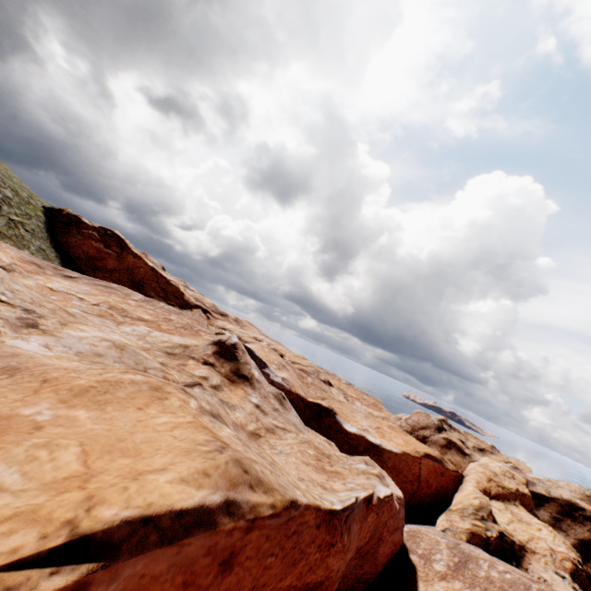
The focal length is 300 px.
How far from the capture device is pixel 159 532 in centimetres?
470

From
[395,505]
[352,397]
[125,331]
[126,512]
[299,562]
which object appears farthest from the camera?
[352,397]

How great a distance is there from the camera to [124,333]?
70.1 feet

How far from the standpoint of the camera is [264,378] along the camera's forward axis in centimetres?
2780

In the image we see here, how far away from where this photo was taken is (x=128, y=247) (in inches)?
1791

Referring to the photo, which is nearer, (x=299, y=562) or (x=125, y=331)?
(x=299, y=562)

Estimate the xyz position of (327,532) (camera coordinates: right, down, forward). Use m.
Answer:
(0.89, 6.59, 8.22)

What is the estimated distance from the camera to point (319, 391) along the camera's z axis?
39.5 metres

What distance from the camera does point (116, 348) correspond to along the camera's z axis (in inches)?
570

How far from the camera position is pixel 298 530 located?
706cm

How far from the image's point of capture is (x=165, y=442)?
23.3ft

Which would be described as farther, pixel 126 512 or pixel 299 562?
pixel 299 562

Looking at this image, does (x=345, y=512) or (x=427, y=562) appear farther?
(x=427, y=562)

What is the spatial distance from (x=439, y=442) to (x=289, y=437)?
3645 cm

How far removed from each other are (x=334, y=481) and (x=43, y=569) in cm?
1166

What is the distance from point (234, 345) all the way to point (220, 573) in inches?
738

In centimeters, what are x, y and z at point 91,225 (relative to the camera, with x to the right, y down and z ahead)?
(-3090, -1058, 4484)

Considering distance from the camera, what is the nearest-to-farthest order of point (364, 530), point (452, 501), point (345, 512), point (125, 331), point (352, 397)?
point (345, 512)
point (364, 530)
point (125, 331)
point (452, 501)
point (352, 397)

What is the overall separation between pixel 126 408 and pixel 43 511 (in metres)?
3.81

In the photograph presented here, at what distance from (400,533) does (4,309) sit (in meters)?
23.0

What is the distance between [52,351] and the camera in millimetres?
11469

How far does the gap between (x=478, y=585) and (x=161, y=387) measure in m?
19.6

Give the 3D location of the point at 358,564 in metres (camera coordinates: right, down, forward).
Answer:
(3.15, 13.40, 14.71)
